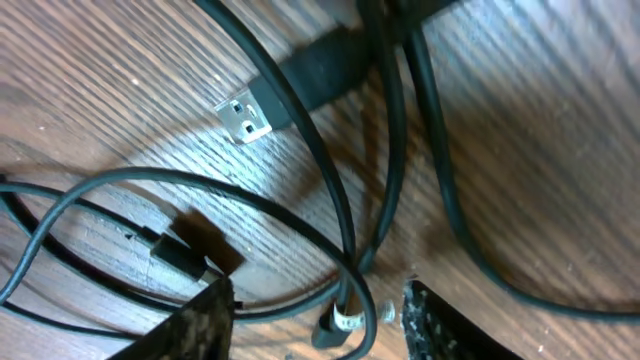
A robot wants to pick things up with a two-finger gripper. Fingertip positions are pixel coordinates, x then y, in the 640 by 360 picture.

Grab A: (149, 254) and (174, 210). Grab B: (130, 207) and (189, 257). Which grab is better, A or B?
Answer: A

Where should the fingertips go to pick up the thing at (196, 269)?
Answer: [[150, 260], [180, 207]]

